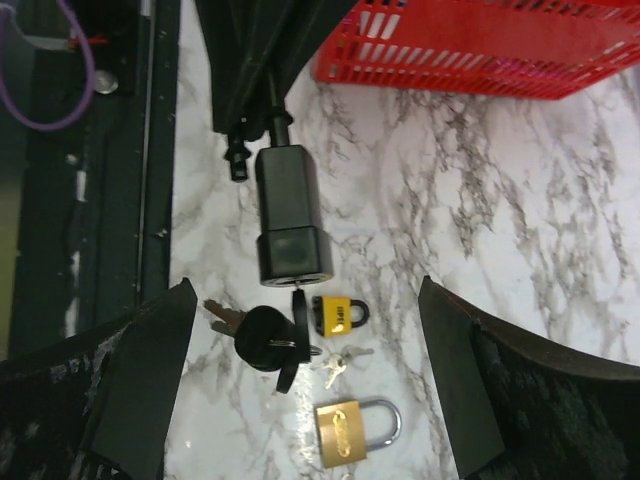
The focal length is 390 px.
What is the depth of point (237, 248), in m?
0.47
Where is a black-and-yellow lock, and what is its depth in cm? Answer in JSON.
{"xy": [332, 310], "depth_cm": 45.0}
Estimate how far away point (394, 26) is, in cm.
39.6
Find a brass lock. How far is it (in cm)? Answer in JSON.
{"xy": [341, 427], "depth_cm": 44.6}
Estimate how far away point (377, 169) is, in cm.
52.1
